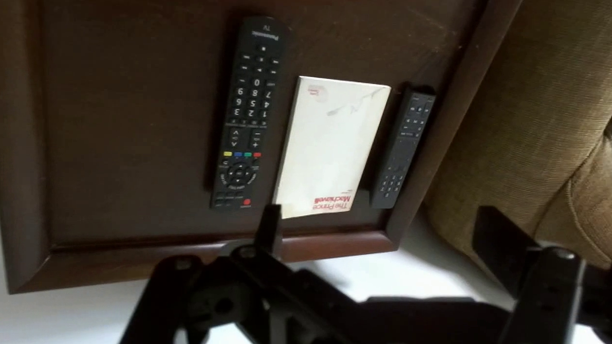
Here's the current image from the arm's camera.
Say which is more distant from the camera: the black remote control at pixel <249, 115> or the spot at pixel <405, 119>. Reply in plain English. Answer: Between the black remote control at pixel <249, 115> and the spot at pixel <405, 119>, the greater distance from the camera belongs to the spot at pixel <405, 119>.
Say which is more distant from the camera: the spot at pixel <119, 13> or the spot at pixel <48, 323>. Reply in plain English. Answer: Between the spot at pixel <119, 13> and the spot at pixel <48, 323>, the greater distance from the camera belongs to the spot at pixel <48, 323>.
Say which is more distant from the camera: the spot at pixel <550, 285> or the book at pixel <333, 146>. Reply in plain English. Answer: Between the spot at pixel <550, 285> and the book at pixel <333, 146>, the greater distance from the camera belongs to the book at pixel <333, 146>.
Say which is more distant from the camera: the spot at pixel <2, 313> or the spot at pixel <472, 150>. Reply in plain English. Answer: Between the spot at pixel <2, 313> and the spot at pixel <472, 150>, the greater distance from the camera belongs to the spot at pixel <472, 150>.
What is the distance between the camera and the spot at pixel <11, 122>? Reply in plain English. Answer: In this image, the depth of the spot at pixel <11, 122> is roughly 0.282m.
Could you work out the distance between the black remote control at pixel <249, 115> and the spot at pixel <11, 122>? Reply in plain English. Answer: The vector from the black remote control at pixel <249, 115> to the spot at pixel <11, 122> has a length of 0.190m.
